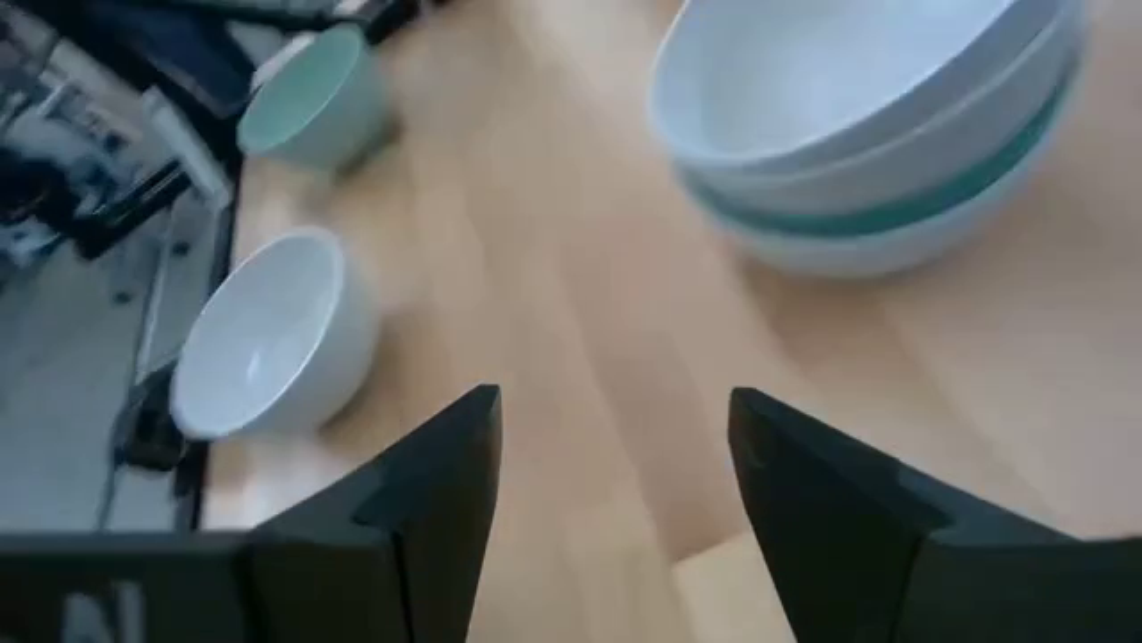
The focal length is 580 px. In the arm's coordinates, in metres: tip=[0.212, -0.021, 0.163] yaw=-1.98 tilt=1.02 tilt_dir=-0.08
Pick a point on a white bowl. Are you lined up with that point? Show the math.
White bowl: pixel (275, 359)
Spot straight below the gripper: (791, 566)
Gap right in the picture ≈ -0.334 m
Gap up in the picture ≈ 0.166 m
Picture right, in the arm's axes = (cos(yaw), sin(yaw)) = (cos(-1.98), sin(-1.98)) = (-0.398, -0.917)
Picture up, in the arm's axes = (-sin(yaw), cos(yaw)) = (0.917, -0.398)
Move = gap right · picture right + gap up · picture up = -0.334 · (-0.398, -0.917) + 0.166 · (0.917, -0.398) = (0.285, 0.240) m
New position = tip + move = (0.212, -0.021) + (0.285, 0.240) = (0.497, 0.219) m
Distance to move = √(0.285² + 0.240²) = 0.373 m
Lined up (within 0.02 m)? 0.373 ≥ 0.02, so no
